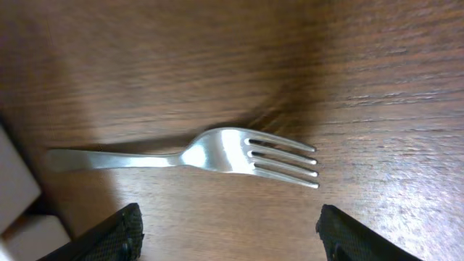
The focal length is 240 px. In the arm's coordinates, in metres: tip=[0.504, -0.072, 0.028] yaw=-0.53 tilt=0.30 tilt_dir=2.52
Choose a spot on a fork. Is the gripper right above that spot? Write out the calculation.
Fork: pixel (229, 149)
Where the gripper would land: (248, 171)
Gap right in the image: about -0.010 m
Gap up in the image: about 0.011 m
Image right, in the arm's axes = (cos(yaw), sin(yaw)) = (cos(-0.53), sin(-0.53)) = (0.863, -0.506)
Image up, in the arm's axes = (-sin(yaw), cos(yaw)) = (0.506, 0.863)
Move = gap right * image right + gap up * image up = -0.010 * (0.863, -0.506) + 0.011 * (0.506, 0.863) = (-0.003, 0.015) m
Goal = tip + move = (0.504, -0.072) + (-0.003, 0.015) = (0.501, -0.057) m
Length of the move = sqrt((-0.003)^2 + 0.015^2) = 0.015 m
Lined up (within 0.02 m)? 0.015 < 0.02, so yes
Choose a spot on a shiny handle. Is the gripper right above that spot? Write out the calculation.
Shiny handle: pixel (65, 159)
Where the gripper would land: (248, 171)
Gap right in the image: about -0.137 m
Gap up in the image: about -0.019 m, ignoring height (the point only appears above the landing spot because of the viewpoint)
Image right, in the arm's axes = (cos(yaw), sin(yaw)) = (cos(-0.53), sin(-0.53)) = (0.863, -0.506)
Image up, in the arm's axes = (-sin(yaw), cos(yaw)) = (0.506, 0.863)
Move = gap right * image right + gap up * image up = -0.137 * (0.863, -0.506) + (-0.019) * (0.506, 0.863) = (-0.128, 0.053) m
Goal = tip + move = (0.504, -0.072) + (-0.128, 0.053) = (0.376, -0.019) m
Length of the move = sqrt((-0.128)^2 + 0.053^2) = 0.139 m
Lined up (within 0.02 m)? 0.139 >= 0.02, so no
